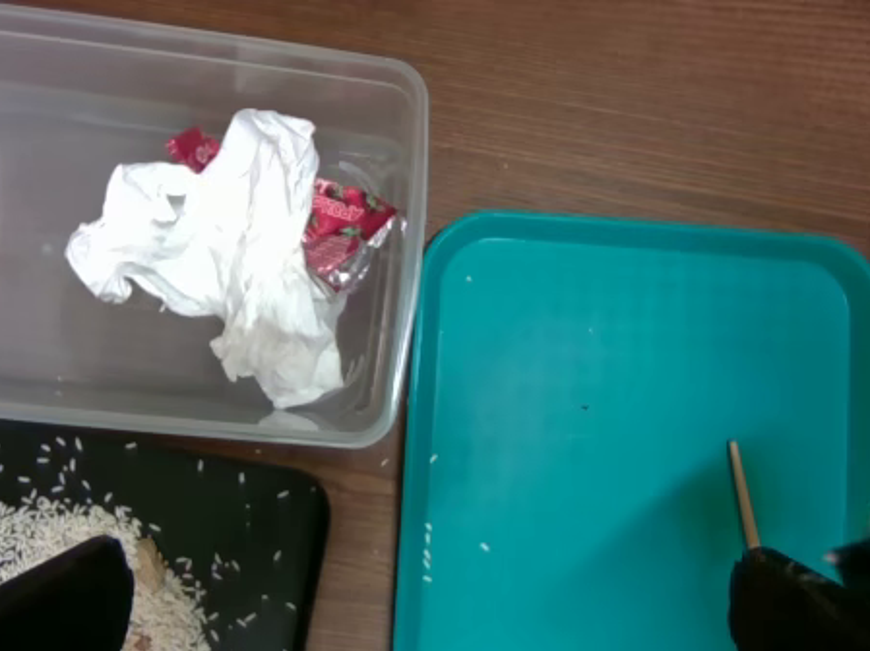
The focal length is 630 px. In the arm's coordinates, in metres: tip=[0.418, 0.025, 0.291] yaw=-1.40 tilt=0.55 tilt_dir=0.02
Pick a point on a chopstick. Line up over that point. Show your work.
Chopstick: at (735, 456)
Spot straight below the gripper: (387, 445)
Gap right in the picture ≈ 0.221 m
Gap up in the picture ≈ -0.006 m
Picture right, in the arm's axes = (cos(yaw), sin(yaw)) = (cos(-1.40), sin(-1.40)) = (0.170, -0.985)
Picture up, in the arm's axes = (-sin(yaw), cos(yaw)) = (0.985, 0.170)
Move = gap right · picture right + gap up · picture up = 0.221 · (0.170, -0.985) + (-0.006) · (0.985, 0.170) = (0.032, -0.219) m
New position = tip + move = (0.418, 0.025) + (0.032, -0.219) = (0.450, -0.194) m
Length of the move = √(0.032² + (-0.219)²) = 0.221 m
Lined up before moving (within 0.02 m)? 0.221 ≥ 0.02, so no
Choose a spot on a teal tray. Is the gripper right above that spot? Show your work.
Teal tray: at (628, 341)
Spot straight below the gripper: (387, 445)
Gap right in the picture ≈ 0.153 m
Gap up in the picture ≈ 0.067 m
Picture right, in the arm's axes = (cos(yaw), sin(yaw)) = (cos(-1.40), sin(-1.40)) = (0.170, -0.985)
Picture up, in the arm's axes = (-sin(yaw), cos(yaw)) = (0.985, 0.170)
Move = gap right · picture right + gap up · picture up = 0.153 · (0.170, -0.985) + 0.067 · (0.985, 0.170) = (0.092, -0.139) m
New position = tip + move = (0.418, 0.025) + (0.092, -0.139) = (0.510, -0.114) m
Length of the move = √(0.092² + (-0.139)²) = 0.167 m
Lined up (within 0.02 m)? 0.167 ≥ 0.02, so no
